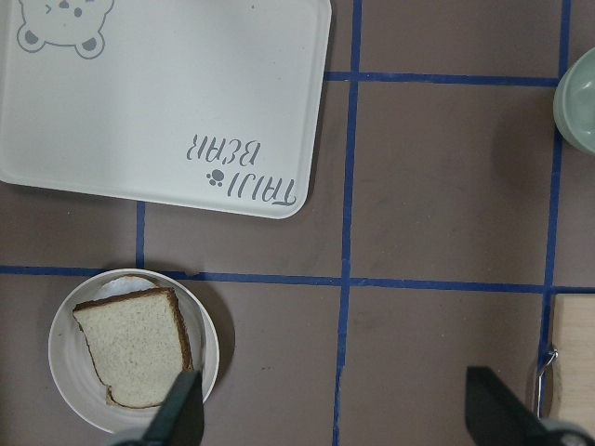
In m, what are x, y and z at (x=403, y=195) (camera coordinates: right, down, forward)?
(0.121, -0.032, 0.504)

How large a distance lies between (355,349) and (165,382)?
0.23 meters

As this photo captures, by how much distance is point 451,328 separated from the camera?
1.682 feet

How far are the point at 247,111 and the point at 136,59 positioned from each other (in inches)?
5.62

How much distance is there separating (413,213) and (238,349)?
0.27 metres

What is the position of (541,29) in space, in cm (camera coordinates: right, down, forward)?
(27.5, -22.0, 48.9)

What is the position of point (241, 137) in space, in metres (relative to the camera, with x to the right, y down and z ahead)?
(-0.068, -0.100, 0.503)

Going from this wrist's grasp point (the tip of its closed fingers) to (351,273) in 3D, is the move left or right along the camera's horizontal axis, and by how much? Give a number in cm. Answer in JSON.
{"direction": "right", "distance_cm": 5.0}

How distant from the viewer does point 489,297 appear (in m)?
0.51

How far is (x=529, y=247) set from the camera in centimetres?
50.4

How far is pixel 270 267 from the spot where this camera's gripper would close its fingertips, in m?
0.36

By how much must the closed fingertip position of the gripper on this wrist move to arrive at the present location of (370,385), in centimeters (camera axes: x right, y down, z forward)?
(7.4, 13.7, 35.9)

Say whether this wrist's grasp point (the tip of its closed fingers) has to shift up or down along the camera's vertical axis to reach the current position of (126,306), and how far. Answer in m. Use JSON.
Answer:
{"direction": "down", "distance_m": 0.033}

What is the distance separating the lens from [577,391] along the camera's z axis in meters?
0.50

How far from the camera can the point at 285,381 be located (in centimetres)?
52.2

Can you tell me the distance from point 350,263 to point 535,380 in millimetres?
262

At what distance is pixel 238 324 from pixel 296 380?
97mm

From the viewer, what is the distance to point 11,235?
1.705 feet

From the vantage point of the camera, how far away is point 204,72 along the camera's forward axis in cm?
49.9

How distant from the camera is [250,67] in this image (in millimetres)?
497

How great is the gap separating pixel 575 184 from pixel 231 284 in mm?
418

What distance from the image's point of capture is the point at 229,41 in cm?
49.6
